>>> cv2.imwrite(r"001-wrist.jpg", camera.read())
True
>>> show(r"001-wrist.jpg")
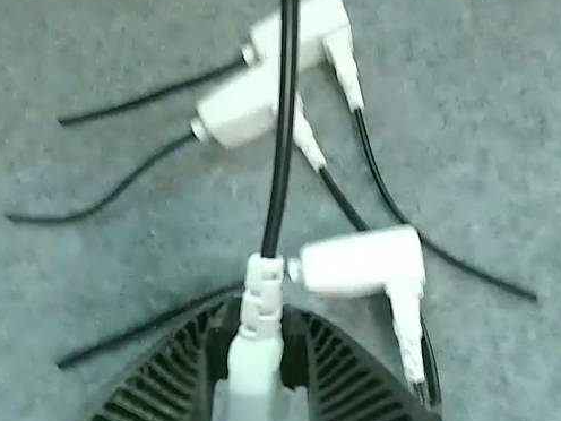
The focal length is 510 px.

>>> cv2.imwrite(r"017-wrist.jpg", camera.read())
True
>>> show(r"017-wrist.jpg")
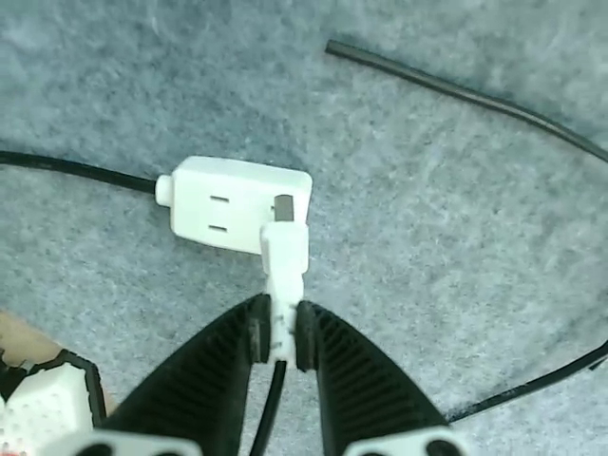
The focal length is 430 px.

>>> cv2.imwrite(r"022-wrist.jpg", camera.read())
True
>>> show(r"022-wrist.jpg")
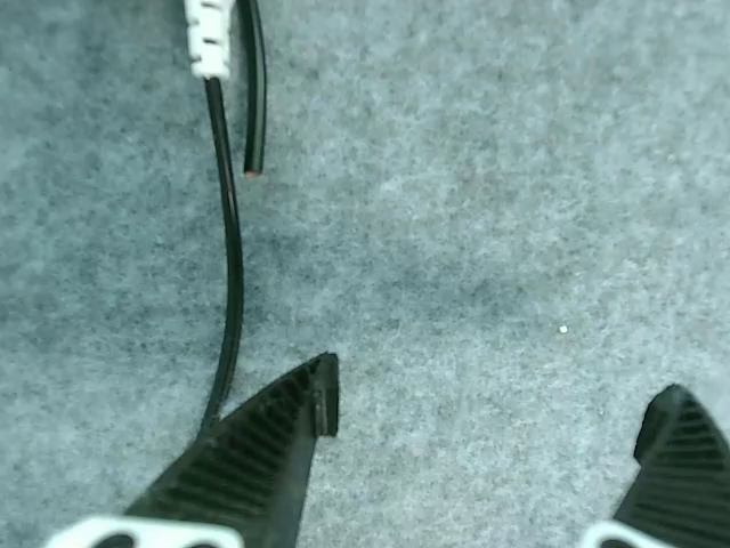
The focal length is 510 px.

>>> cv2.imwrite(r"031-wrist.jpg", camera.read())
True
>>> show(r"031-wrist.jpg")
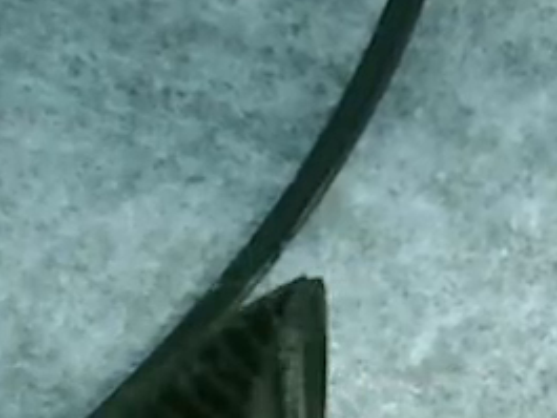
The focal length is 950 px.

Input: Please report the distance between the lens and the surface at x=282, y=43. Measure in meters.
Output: 0.126 m or so.
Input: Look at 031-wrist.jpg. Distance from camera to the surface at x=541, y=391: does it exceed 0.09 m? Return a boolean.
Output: true
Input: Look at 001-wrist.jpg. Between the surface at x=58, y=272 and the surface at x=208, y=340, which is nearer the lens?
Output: The surface at x=208, y=340 is closest.
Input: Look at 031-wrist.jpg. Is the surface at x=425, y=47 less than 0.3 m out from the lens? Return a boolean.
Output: true
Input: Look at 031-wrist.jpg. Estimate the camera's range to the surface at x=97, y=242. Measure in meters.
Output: 0.138 m or so.
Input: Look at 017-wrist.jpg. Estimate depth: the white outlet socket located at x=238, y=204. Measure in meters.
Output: Somewhere near 0.150 m.
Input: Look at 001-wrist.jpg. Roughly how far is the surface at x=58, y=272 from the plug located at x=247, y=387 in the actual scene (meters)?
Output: I'd say 0.200 m.
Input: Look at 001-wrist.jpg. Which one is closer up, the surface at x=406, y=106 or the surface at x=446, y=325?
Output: Going with the surface at x=446, y=325.
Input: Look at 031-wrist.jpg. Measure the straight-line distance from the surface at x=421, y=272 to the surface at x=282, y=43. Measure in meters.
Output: Around 0.038 m, point to point.
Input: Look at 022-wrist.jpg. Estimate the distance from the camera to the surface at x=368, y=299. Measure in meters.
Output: 0.138 m.
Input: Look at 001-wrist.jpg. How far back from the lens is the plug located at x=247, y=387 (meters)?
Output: About 0.108 m from the camera.
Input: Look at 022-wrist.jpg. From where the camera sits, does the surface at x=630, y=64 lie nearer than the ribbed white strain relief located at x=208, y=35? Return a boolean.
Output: false
